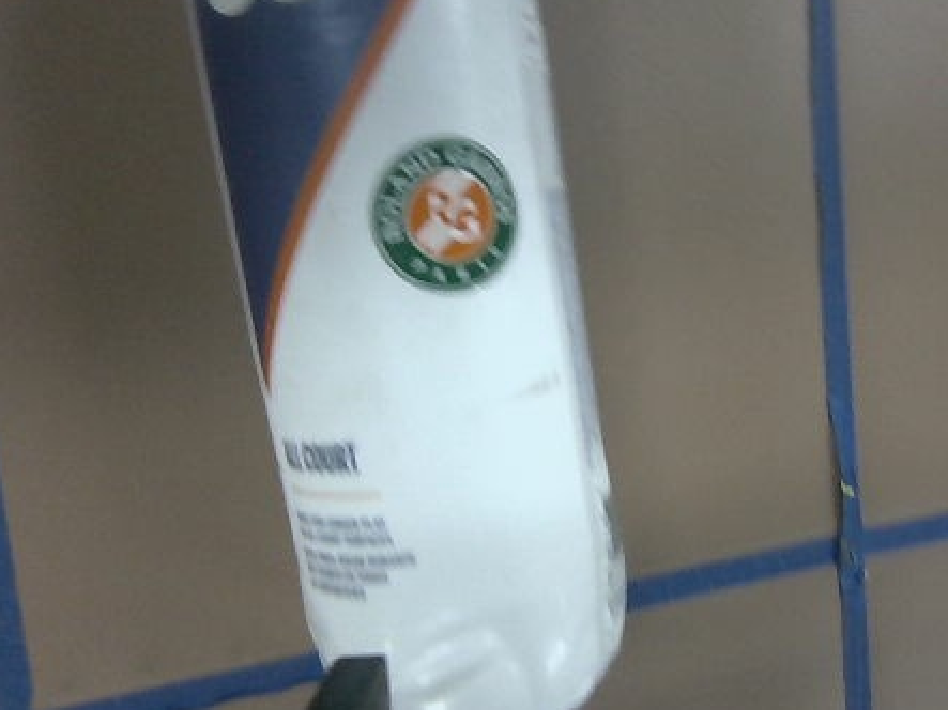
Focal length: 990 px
the bucket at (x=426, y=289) forward distance from tips along the tool axis (metres):
0.037
in-plane offset from the gripper's centerline to the bucket (metres; positive means right and down):
-0.048, -0.059
